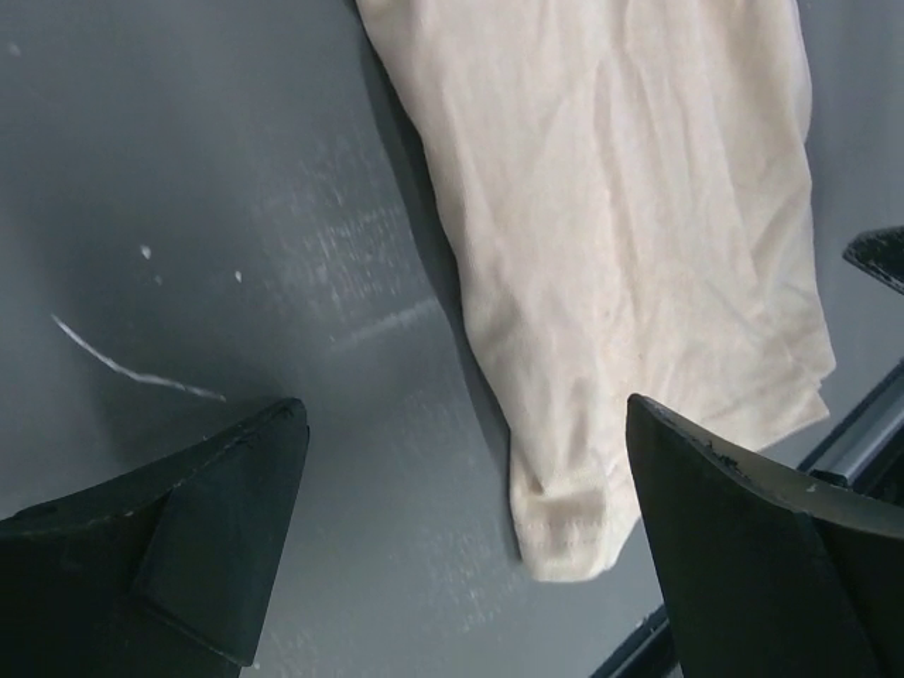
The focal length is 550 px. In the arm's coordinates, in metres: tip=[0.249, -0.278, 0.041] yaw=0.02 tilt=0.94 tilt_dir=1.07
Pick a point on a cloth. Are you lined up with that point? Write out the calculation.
Cloth: pixel (613, 141)
Spot straight below the gripper: (415, 394)
Gap right in the image ≈ 0.071 m
Gap up in the image ≈ 0.083 m
Image right, in the arm's axes = (cos(yaw), sin(yaw)) = (cos(0.02), sin(0.02)) = (1.000, 0.020)
Image up, in the arm's axes = (-sin(yaw), cos(yaw)) = (-0.020, 1.000)
Move = gap right × image right + gap up × image up = 0.071 × (1.000, 0.020) + 0.083 × (-0.020, 1.000) = (0.069, 0.084) m
New position = tip + move = (0.249, -0.278) + (0.069, 0.084) = (0.318, -0.194) m
Length of the move = √(0.069² + 0.084²) = 0.109 m
Lined up (within 0.02 m)? 0.109 ≥ 0.02, so no
